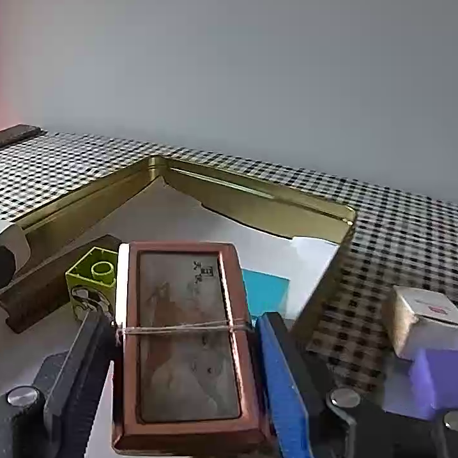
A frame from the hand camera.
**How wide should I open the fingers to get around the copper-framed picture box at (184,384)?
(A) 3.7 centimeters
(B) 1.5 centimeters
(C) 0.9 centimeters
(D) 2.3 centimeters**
(A) 3.7 centimeters

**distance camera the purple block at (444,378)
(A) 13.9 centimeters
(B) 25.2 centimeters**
(A) 13.9 centimeters

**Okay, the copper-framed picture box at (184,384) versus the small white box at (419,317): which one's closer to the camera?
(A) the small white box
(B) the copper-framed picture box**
(B) the copper-framed picture box

